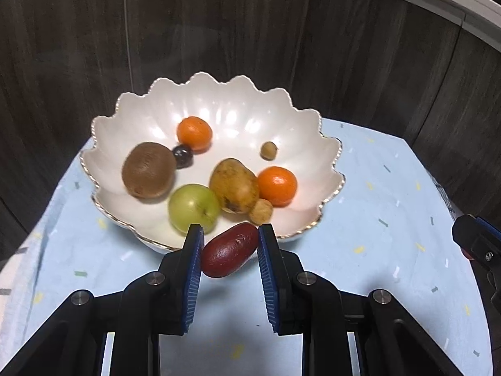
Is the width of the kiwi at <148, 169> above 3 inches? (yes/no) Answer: No.
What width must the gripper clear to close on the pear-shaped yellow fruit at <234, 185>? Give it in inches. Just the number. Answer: 1.7
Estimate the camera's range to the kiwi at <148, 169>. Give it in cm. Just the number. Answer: 23.8
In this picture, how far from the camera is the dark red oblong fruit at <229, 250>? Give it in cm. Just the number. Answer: 11.2
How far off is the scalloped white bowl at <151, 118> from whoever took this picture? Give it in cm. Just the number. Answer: 33.3
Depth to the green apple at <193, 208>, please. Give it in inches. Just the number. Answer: 8.4
